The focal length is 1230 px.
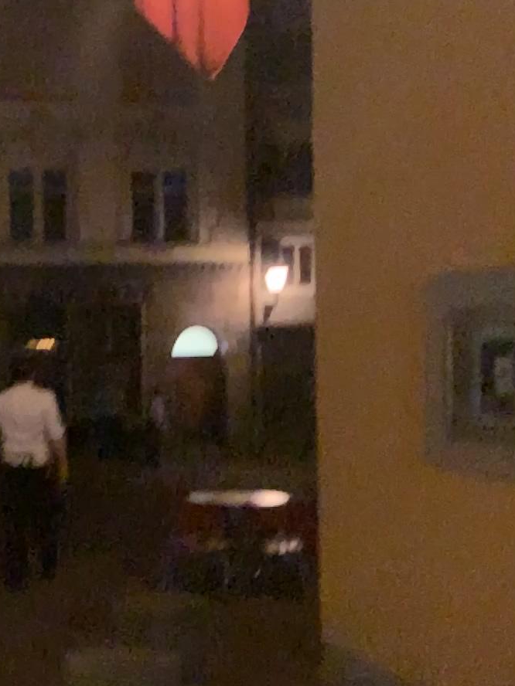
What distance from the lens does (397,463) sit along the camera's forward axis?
16.0 ft

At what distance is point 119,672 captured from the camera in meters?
4.85

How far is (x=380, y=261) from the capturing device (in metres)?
4.93

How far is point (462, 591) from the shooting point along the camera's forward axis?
4488mm

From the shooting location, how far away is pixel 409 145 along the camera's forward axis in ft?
15.8
